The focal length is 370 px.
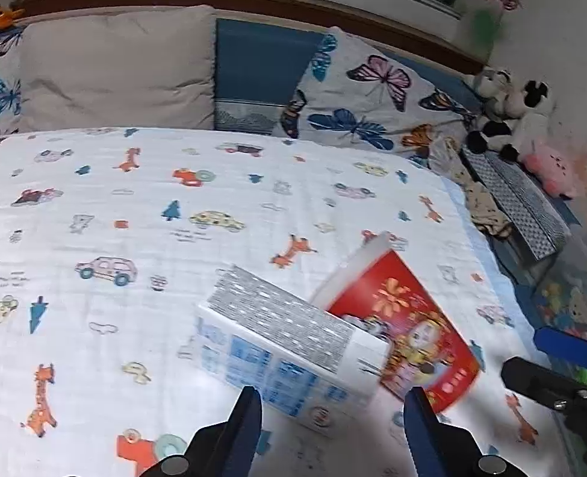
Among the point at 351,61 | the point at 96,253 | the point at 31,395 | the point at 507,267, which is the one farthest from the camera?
the point at 351,61

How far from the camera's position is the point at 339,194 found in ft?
1.418

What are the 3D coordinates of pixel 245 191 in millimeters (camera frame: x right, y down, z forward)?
(-51, -50, 393)

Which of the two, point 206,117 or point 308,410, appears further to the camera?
point 206,117

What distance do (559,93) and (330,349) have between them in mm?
1436

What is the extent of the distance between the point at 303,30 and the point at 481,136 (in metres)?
0.716

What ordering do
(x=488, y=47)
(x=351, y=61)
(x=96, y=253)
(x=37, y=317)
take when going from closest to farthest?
(x=37, y=317) < (x=96, y=253) < (x=351, y=61) < (x=488, y=47)

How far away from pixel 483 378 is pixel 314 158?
33.7 centimetres

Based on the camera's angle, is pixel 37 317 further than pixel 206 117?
No

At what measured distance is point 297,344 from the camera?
0.618ft

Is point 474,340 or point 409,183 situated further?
point 409,183

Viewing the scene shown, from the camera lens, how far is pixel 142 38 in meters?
0.859

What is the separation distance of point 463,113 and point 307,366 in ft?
4.131

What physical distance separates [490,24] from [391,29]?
0.574 metres

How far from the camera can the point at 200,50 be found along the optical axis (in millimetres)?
952

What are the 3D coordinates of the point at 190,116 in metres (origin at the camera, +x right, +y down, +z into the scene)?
(-0.292, -0.351, 0.987)

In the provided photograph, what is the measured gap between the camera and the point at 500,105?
1159mm

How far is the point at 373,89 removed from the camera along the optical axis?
1.061 meters

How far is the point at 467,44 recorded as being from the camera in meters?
1.576

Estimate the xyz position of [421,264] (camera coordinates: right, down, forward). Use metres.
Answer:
(0.133, 0.025, 0.372)

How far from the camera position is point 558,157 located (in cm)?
99.9

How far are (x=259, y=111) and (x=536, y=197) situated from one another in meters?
0.910

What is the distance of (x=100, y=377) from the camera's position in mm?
210
